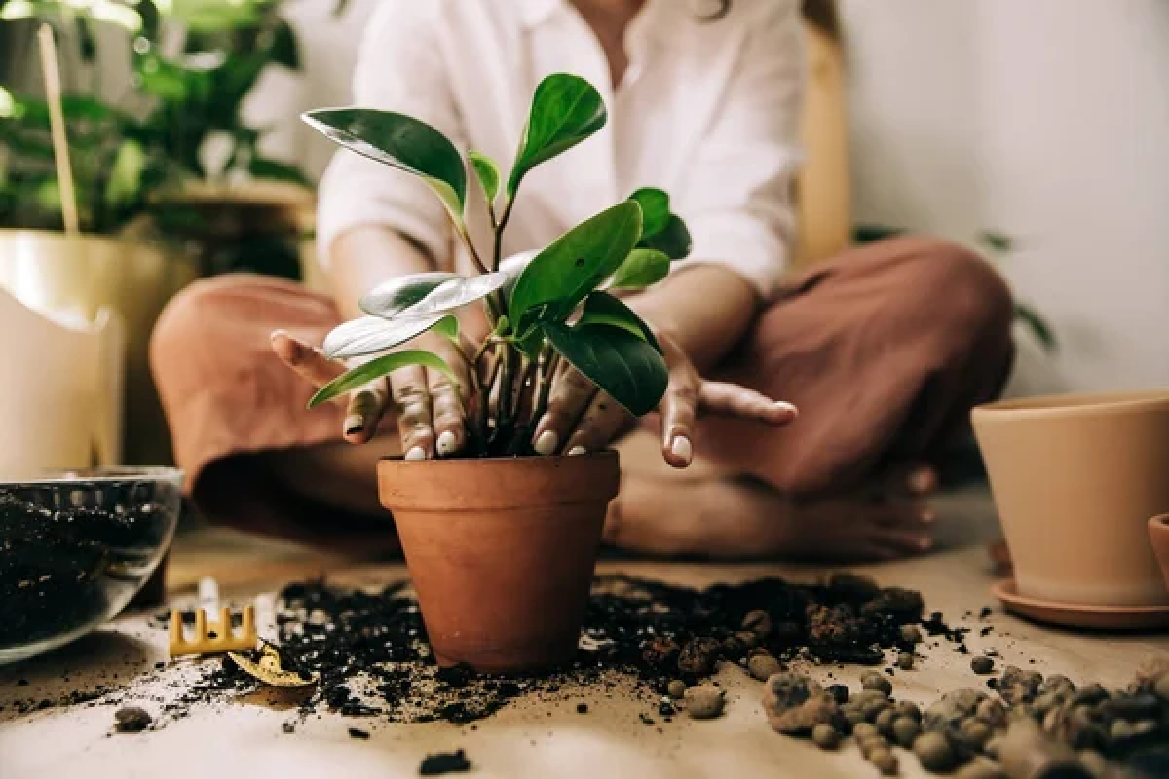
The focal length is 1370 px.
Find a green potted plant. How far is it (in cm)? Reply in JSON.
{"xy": [538, 320], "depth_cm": 70.0}
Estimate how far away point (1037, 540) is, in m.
0.831
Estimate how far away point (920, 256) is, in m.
1.115
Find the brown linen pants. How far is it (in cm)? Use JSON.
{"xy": [805, 349], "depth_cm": 112.9}
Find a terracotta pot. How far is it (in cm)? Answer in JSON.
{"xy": [501, 552], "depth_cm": 72.6}
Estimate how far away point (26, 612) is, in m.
0.763
